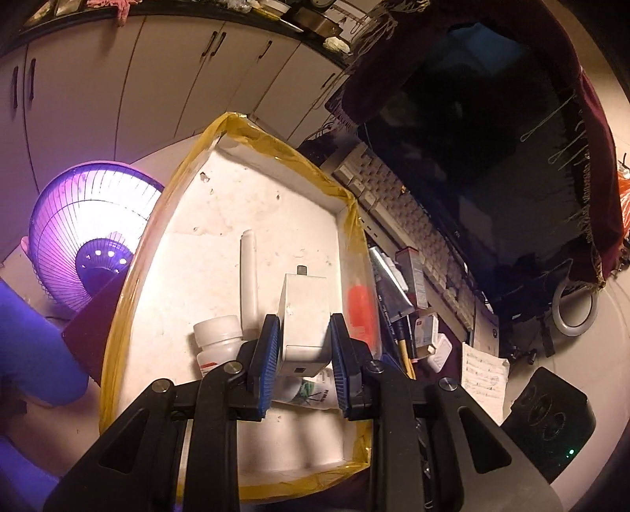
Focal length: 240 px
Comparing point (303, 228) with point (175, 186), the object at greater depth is point (303, 228).
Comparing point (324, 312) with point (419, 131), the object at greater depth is point (419, 131).
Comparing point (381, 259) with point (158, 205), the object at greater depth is point (381, 259).
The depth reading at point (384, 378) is 69mm.
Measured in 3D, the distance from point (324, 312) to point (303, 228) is 155mm.
